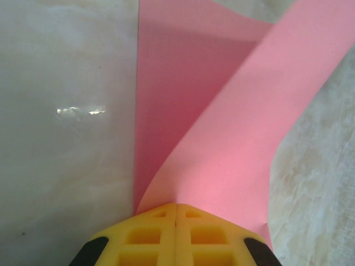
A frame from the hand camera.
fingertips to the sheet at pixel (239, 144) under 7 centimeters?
Yes.
